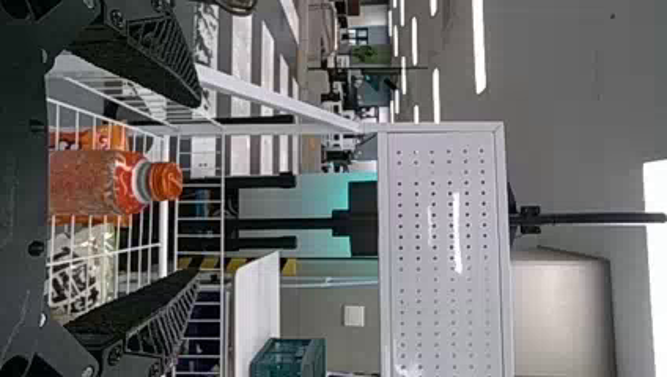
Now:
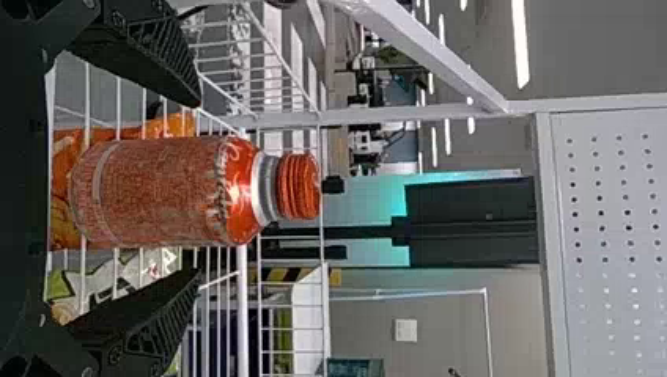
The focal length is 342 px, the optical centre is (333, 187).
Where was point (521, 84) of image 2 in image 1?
[479, 90]
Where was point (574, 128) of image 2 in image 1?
[403, 143]
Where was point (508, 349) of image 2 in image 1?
hidden
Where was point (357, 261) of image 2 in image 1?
[307, 251]
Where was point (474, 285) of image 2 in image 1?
hidden
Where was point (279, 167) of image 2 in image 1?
[149, 170]
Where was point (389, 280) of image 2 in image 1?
[337, 269]
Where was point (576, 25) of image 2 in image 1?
[524, 40]
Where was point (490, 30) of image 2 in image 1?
[455, 37]
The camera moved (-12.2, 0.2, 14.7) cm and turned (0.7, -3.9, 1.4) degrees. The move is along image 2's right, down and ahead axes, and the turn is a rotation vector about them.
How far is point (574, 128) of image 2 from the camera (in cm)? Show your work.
Same point in image 1: (403, 143)
Lens distortion: small
Without the rotation = (403, 143) rotated by (-0.7, 3.9, -1.4) degrees = (426, 145)
Shift in x = 426 − 574 = -148 px
Pixels from centre = 426 − 333 = 93 px
Depth = (focal length × move right − pixels from centre × move ahead) ÷ shift = (342 × (-12.2) − 93 × 14.7) ÷ (-148) = (-4172.4 − 1367.1) ÷ (-148) = -5539.5 ÷ (-148) = 37.4 cm
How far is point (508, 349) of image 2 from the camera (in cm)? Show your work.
Same point in image 1: hidden, so can't triangulate
Depth ≈ 185.0 cm
